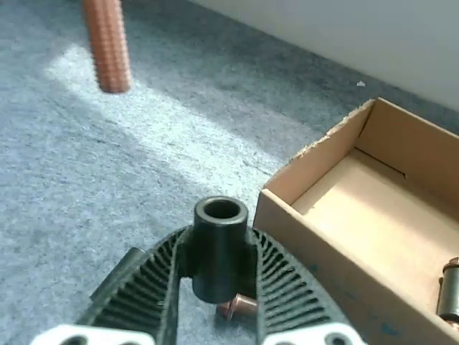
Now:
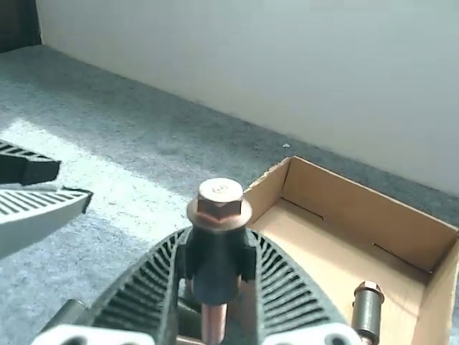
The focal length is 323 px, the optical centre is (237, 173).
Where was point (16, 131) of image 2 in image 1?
[71, 58]
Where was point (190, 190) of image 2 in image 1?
[252, 133]
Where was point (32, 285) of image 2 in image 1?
[96, 228]
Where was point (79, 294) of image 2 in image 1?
[142, 240]
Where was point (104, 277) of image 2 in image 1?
[166, 225]
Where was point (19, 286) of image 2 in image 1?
[83, 227]
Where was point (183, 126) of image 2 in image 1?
[244, 57]
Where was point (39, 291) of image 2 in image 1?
[103, 234]
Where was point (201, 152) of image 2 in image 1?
[264, 89]
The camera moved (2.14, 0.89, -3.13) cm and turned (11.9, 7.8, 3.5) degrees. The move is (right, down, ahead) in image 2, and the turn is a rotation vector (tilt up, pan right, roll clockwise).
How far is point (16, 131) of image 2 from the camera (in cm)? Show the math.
Same point in image 1: (71, 58)
Lens distortion: small
Without the rotation = (71, 58) rotated by (-11.9, -7.8, -3.5) degrees = (16, 135)
Shift in y = 135 − 131 = 4 px, too small to triangulate
Depth ≈ 38.3 cm
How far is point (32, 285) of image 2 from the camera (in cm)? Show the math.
Same point in image 1: (96, 228)
Lens distortion: small
Without the rotation = (96, 228) rotated by (-11.9, -7.8, -3.5) degrees = (35, 319)
Shift in y = 319 − 285 = 34 px
Pixels from centre = 319 − 173 = 146 px
Depth = (focal length × move down − pixels from centre × move ahead) / shift = (323 × 0.89 − 146 × (-3.13)) / 34 = (287.47 − (-456.98)) / 34 = 744.45 / 34 = 21.9 cm
